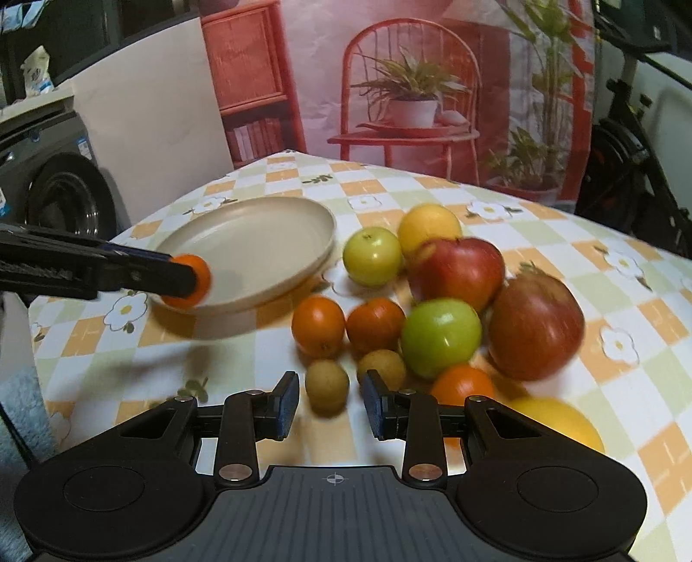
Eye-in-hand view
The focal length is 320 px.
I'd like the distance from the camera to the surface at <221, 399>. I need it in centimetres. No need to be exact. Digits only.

19

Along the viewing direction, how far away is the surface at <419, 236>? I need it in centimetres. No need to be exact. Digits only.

24

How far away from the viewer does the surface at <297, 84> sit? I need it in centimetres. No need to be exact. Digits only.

70

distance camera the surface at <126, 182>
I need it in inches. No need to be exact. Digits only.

42

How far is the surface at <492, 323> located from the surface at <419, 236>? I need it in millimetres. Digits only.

95

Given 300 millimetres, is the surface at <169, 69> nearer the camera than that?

No.

